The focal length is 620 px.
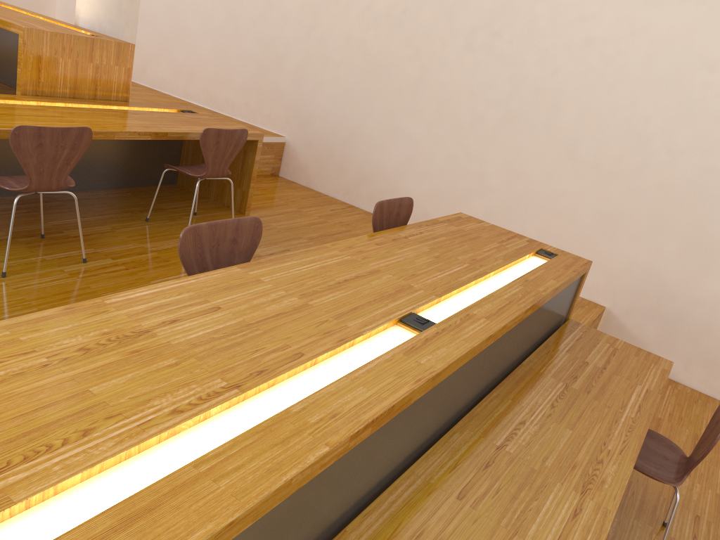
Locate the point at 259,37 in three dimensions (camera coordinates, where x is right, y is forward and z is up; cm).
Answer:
(-94, 580, 216)

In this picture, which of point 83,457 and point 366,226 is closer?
point 83,457

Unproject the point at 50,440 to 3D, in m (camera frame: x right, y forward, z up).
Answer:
(-0.53, 1.07, -0.29)

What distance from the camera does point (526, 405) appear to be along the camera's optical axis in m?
2.25

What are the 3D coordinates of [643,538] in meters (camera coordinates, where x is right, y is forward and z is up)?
(1.21, 2.67, -1.15)

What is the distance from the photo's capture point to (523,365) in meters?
2.56

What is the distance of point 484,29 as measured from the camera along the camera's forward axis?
468 cm

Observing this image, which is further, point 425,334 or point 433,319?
point 433,319

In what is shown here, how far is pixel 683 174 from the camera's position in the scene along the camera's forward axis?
4.14 meters

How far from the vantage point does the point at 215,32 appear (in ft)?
19.9

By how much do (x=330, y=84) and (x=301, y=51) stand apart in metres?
0.43

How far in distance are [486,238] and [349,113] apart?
8.92ft

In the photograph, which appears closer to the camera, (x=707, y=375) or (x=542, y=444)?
(x=542, y=444)

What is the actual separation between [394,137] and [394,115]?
0.58 ft

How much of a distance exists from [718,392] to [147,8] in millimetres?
6291

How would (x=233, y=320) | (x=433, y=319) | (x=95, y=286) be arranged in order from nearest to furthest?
(x=233, y=320), (x=433, y=319), (x=95, y=286)

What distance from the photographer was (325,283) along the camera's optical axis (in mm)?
2042

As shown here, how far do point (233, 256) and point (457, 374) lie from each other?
88 cm

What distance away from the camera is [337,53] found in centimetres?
538

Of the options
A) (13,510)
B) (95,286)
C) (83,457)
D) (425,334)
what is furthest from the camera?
(95,286)

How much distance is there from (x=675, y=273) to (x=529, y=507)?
3.13 metres

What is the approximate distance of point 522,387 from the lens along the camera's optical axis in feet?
7.79

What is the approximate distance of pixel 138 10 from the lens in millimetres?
4606
